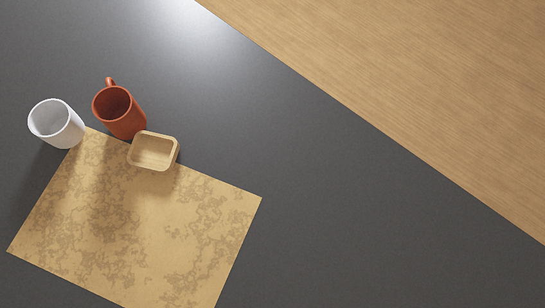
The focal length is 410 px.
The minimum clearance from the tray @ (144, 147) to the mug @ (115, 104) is 0.4 centimetres.
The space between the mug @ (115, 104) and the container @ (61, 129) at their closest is 4.1 centimetres.
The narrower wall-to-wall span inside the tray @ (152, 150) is 5.3 centimetres.
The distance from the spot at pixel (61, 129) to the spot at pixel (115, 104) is 10.0 centimetres.
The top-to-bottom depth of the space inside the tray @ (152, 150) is 1.3 centimetres.
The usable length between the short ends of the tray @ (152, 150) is 6.6 centimetres.
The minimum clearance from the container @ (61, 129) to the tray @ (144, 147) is 9.6 centimetres.
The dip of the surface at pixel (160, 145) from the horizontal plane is 0°.
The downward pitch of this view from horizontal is 70°.
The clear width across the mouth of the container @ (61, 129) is 6.5 centimetres.
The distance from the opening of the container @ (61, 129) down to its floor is 5.8 centimetres.
